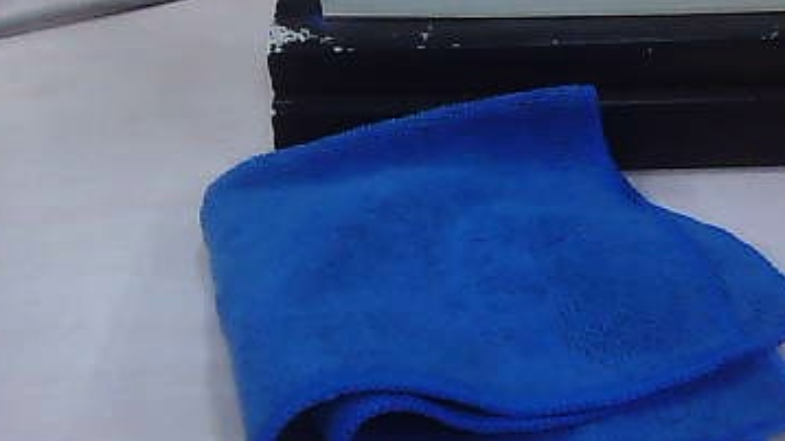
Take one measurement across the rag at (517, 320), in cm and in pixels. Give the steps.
True span: about 16.3 cm
Edge pixels: (233, 370), (784, 274)
Span in the image = sqrt((784 - 233)^2 + (370 - 274)^2) = 559 px
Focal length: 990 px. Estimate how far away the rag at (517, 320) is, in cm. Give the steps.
Depth = focal length * true span / span in the image = 990 * 16.3 / 559 = 28.9 cm
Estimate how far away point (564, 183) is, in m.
0.348
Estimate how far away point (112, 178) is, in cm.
38.7
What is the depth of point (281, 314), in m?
0.275
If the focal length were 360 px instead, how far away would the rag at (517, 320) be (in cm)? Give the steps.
Depth = focal length * true span / span in the image = 360 * 16.3 / 559 = 10.5 cm
